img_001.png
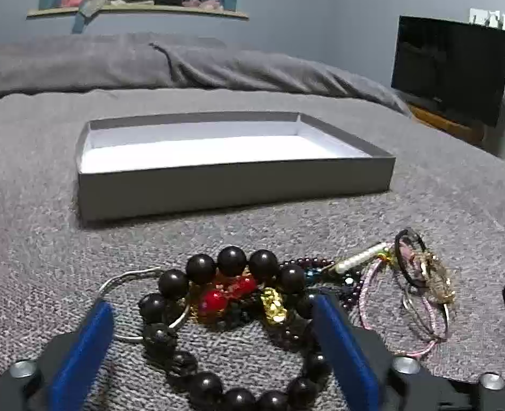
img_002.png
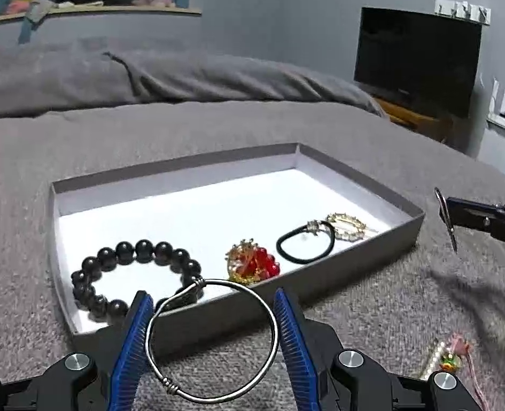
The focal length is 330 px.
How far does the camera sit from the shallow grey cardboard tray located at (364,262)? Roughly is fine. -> 23 centimeters.
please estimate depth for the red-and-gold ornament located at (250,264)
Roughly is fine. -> 23 centimeters.
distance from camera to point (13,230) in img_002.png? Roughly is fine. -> 24 centimeters.
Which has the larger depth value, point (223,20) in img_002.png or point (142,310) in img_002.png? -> Point (223,20) in img_002.png.
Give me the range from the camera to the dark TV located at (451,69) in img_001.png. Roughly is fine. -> 129 centimeters.
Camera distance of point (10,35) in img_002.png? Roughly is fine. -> 148 centimeters.
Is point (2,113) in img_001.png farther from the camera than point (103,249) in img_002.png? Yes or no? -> Yes.
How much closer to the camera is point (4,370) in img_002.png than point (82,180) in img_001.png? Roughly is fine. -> 7 centimeters.
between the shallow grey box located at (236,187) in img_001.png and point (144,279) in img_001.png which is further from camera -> The shallow grey box located at (236,187) in img_001.png.
